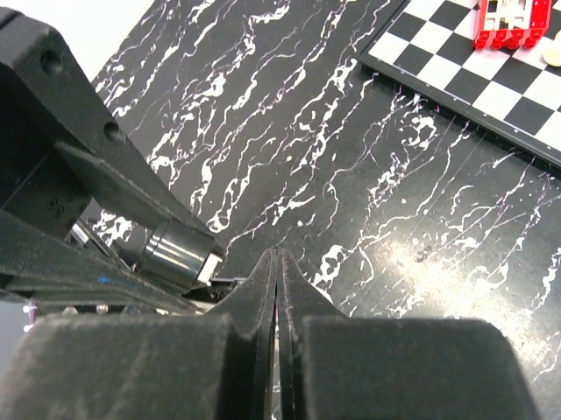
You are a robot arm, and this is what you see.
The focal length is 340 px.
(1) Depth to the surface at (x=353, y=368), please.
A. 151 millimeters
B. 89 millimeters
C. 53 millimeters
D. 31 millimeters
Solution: D
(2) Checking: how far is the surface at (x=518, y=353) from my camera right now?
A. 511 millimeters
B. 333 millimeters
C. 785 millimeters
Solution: B
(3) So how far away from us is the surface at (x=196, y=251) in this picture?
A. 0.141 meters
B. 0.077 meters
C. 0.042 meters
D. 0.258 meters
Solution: A
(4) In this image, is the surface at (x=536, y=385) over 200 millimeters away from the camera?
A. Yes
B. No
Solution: A
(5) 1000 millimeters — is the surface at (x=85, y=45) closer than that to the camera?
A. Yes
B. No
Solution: A
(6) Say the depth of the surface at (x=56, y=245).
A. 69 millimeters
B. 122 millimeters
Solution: B
